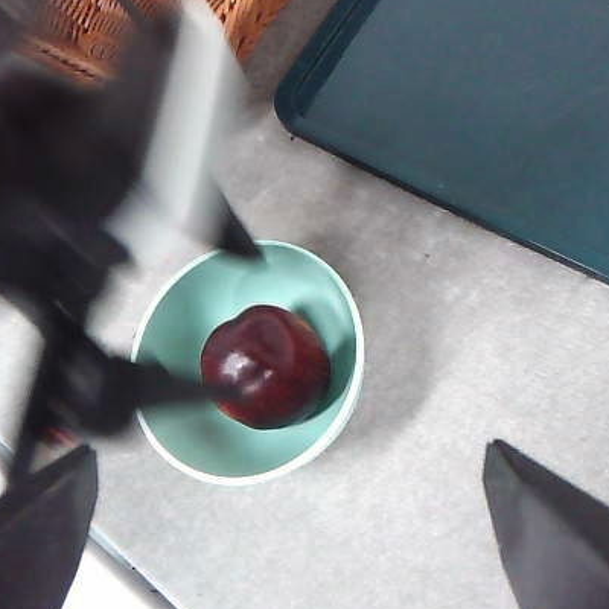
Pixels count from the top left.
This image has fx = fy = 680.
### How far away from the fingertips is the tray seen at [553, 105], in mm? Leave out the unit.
318

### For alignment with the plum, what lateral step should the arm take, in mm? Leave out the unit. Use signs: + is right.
-12

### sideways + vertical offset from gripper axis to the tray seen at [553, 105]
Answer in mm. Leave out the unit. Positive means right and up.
142, 35

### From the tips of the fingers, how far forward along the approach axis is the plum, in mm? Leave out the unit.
181

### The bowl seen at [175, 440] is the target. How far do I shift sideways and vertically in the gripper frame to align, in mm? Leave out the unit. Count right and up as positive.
-57, -116

